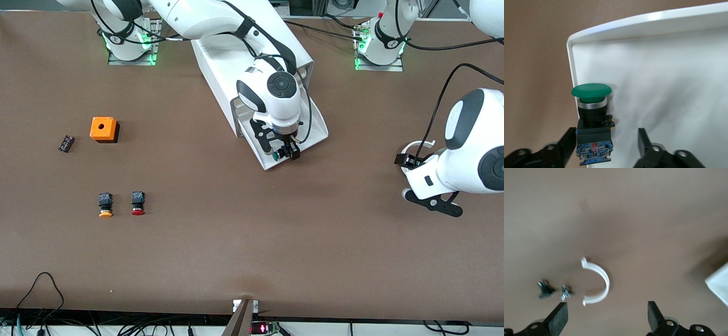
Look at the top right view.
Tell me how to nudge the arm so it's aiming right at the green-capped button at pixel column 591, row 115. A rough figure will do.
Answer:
left 14 millimetres, up 33 millimetres
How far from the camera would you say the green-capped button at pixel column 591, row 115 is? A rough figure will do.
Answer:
132 millimetres
